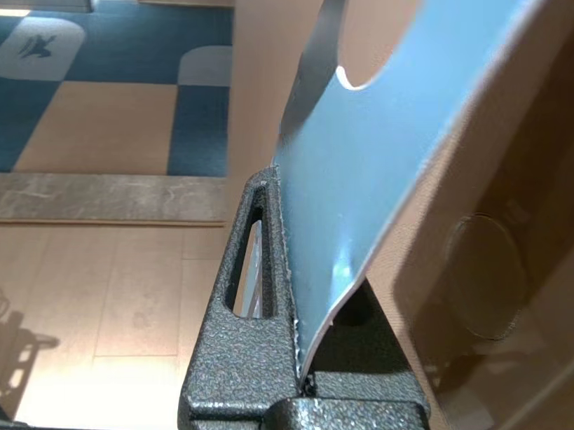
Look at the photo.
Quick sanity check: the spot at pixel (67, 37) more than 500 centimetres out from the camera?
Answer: No
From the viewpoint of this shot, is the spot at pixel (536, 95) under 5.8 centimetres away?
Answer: No
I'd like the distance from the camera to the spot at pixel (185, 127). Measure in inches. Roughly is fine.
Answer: 70 inches
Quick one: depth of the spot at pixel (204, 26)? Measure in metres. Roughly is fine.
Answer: 2.61 metres
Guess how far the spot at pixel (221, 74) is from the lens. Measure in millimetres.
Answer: 2161 millimetres
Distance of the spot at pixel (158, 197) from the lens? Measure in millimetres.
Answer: 1446 millimetres
